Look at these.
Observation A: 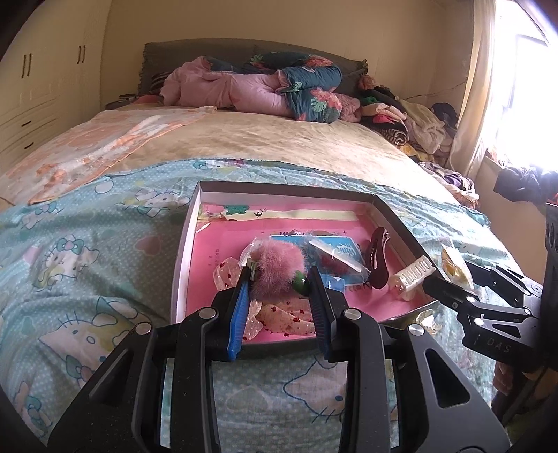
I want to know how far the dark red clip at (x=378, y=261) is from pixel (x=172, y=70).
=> 2.117 m.
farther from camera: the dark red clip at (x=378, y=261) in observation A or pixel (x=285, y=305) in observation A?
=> The dark red clip at (x=378, y=261) in observation A.
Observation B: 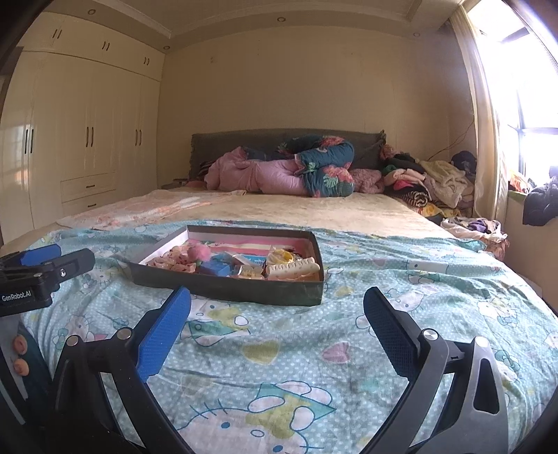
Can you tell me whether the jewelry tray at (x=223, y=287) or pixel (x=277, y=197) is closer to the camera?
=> The jewelry tray at (x=223, y=287).
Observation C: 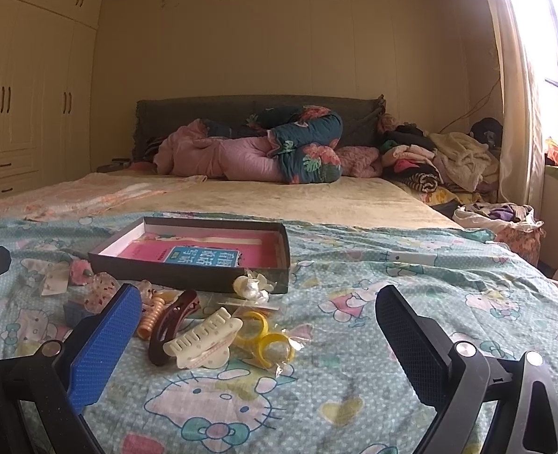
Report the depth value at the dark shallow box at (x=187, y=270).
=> 0.364 m.
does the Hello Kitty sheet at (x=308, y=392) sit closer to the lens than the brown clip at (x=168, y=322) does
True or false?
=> True.
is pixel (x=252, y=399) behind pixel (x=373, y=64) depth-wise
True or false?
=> False.
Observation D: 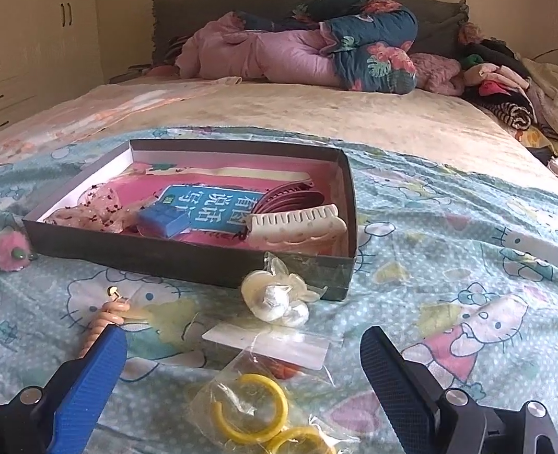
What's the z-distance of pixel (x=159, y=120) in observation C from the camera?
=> 2.223 m.
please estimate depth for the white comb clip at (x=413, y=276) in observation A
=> 0.204 m.
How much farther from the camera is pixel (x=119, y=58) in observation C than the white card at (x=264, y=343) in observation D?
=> 2.116 m.
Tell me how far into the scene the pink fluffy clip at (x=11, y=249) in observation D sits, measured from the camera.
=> 0.212 m.
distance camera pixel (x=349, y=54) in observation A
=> 1.591 m.
